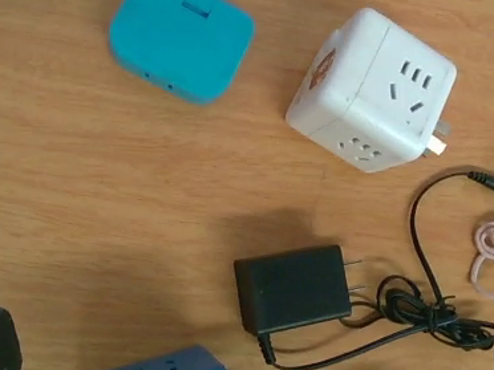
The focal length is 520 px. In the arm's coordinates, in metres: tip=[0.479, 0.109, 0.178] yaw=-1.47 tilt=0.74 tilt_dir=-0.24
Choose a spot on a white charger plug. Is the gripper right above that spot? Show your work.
White charger plug: pixel (375, 89)
Where the gripper would land: (159, 298)
Offset right in the image ≈ 0.086 m
Offset up in the image ≈ 0.094 m
Image right, in the arm's axes = (cos(yaw), sin(yaw)) = (cos(-1.47), sin(-1.47)) = (0.101, -0.995)
Image up, in the arm's axes = (-sin(yaw), cos(yaw)) = (0.995, 0.101)
Move = offset right × image right + offset up × image up = 0.086 × (0.101, -0.995) + 0.094 × (0.995, 0.101) = (0.102, -0.076) m
Target = tip + move = (0.479, 0.109) + (0.102, -0.076) = (0.581, 0.033) m
Length of the move = √(0.102² + (-0.076)²) = 0.127 m
Lined up (within 0.02 m)? 0.127 ≥ 0.02, so no
